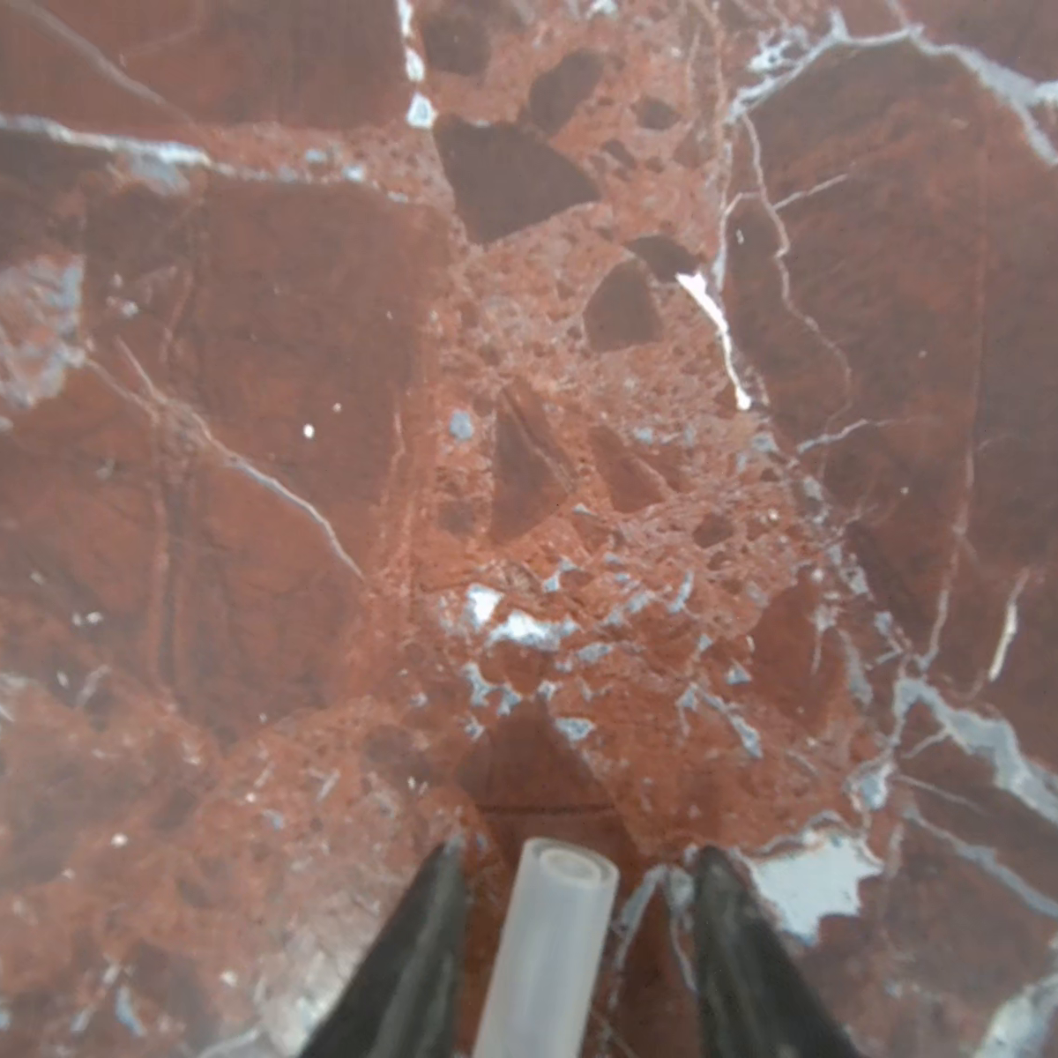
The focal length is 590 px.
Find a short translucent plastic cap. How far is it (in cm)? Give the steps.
Location: (565, 883)
Edge pixels: (500, 945), (597, 968)
Size in pixels = √((597 − 500)² + (968 − 945)²) = 100 px
True size ≈ 1.5 cm
Depth = focal length × true size / size in pixels = 590 × 1.5 / 100 = 8.8 cm
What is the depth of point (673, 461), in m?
0.108
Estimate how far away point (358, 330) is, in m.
0.109
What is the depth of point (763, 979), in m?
0.067
